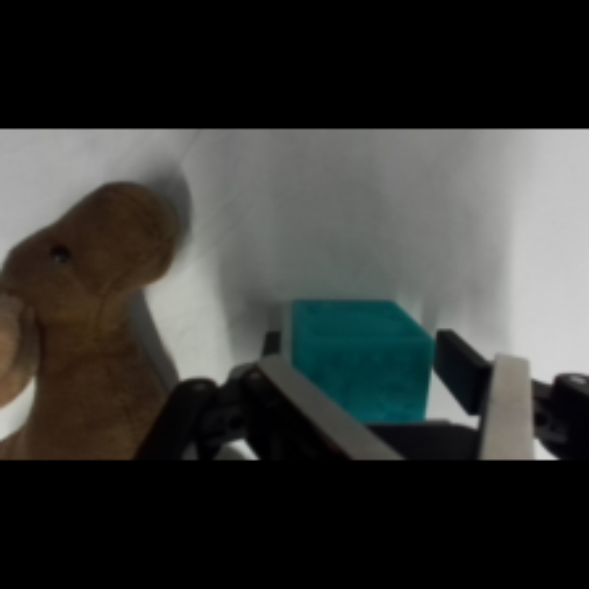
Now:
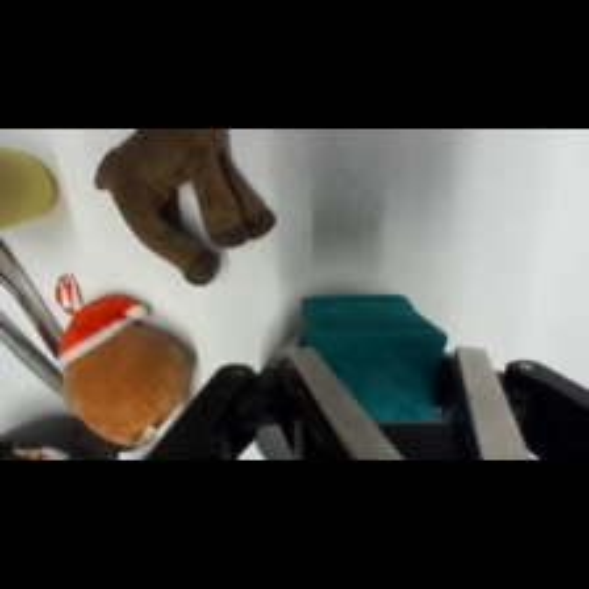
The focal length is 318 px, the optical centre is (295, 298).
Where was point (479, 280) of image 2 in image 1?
out of view
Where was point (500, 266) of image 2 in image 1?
out of view
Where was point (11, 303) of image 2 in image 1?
out of view
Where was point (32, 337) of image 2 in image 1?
out of view
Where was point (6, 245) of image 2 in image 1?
out of view
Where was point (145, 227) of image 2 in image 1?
out of view
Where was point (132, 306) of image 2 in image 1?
out of view
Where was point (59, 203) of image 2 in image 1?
out of view
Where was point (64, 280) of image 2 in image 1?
out of view
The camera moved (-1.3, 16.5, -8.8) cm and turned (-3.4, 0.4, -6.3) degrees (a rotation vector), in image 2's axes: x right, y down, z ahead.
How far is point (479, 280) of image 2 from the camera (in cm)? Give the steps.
In image 1: out of view, so can't triangulate
Estimated depth ≈ 29.7 cm
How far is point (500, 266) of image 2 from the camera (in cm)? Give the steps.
In image 1: out of view, so can't triangulate
Estimated depth ≈ 29.2 cm
